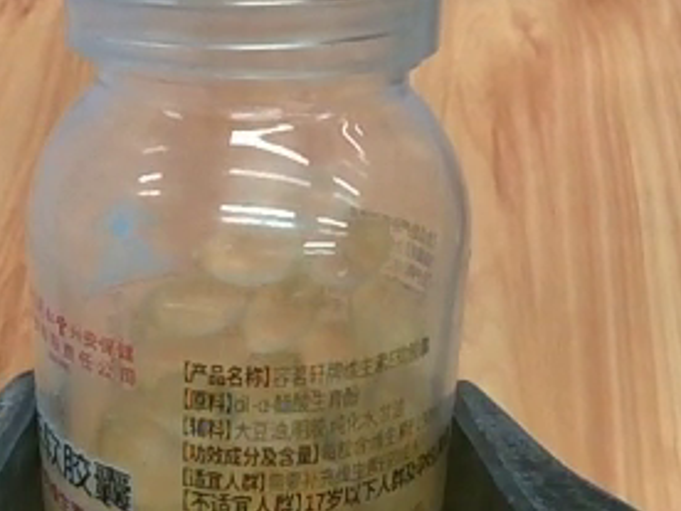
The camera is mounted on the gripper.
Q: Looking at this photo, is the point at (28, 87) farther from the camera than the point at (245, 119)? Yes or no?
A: Yes
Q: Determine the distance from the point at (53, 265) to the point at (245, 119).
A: 26 millimeters
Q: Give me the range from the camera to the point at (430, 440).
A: 118 millimeters
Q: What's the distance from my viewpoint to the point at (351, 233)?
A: 101 millimeters
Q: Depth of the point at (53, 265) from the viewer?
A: 106 millimeters
